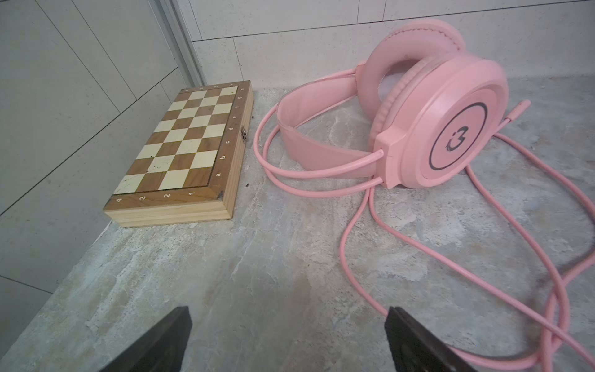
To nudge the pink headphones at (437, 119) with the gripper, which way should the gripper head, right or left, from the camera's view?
right
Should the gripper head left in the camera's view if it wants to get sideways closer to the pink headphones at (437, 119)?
no
